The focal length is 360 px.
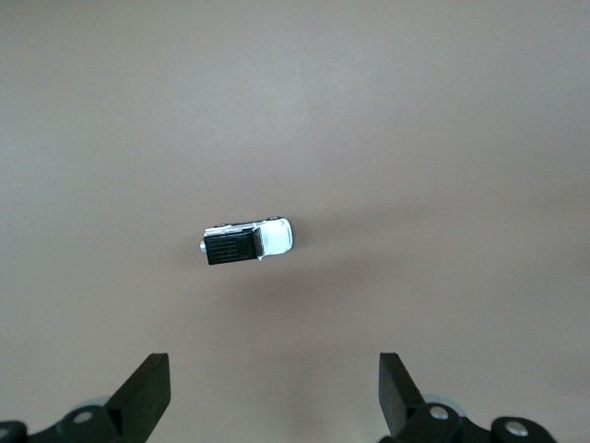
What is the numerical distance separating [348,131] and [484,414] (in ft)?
1.756

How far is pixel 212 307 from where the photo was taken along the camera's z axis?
0.570m

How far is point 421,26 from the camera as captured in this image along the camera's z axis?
0.488 m

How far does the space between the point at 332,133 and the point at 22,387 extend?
65.5 cm

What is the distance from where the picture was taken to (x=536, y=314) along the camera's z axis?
0.575m

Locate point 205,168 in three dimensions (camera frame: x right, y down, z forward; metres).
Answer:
(-0.136, -0.084, 0.525)

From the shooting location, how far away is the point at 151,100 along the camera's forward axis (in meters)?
0.505

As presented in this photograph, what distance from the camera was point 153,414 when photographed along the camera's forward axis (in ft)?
0.434

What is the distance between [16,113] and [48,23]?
5.26 inches

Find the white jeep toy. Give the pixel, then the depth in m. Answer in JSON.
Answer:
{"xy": [247, 242], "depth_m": 0.502}

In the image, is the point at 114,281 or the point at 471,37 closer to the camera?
the point at 471,37

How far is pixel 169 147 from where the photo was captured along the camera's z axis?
519mm

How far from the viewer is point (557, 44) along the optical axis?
1.621 feet

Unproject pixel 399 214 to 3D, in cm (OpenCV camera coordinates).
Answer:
(15.4, -1.7, 54.1)

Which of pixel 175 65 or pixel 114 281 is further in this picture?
pixel 114 281

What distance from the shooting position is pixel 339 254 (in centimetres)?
55.3

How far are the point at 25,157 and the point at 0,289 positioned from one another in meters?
0.216
